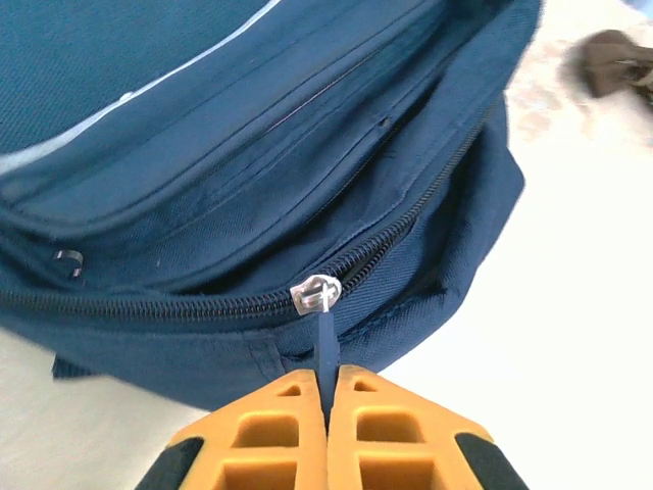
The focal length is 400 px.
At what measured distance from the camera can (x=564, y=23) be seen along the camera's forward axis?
0.34 meters

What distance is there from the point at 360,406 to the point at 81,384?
0.16 metres

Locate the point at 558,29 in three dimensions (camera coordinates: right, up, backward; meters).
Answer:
(0.198, 0.179, -0.330)

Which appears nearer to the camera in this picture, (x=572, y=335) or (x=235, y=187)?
(x=235, y=187)

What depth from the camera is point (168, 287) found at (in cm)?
13.1

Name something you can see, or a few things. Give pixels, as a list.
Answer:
- silver zipper slider [313,295]

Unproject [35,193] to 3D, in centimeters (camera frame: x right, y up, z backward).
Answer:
(-10.1, 1.7, -13.9)

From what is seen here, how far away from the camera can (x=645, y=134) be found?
11.65 inches

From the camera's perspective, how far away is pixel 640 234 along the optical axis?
0.26 meters

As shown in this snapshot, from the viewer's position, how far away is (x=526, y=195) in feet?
0.84

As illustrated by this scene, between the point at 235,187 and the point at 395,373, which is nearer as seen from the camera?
the point at 235,187

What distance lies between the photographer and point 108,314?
11.4 cm

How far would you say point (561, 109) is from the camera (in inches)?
11.52

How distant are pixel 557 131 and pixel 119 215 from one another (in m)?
0.29

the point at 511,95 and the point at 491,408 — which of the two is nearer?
the point at 491,408

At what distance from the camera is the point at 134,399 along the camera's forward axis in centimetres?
17.7

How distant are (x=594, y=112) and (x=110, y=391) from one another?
0.36 meters

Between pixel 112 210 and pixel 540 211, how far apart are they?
242 millimetres
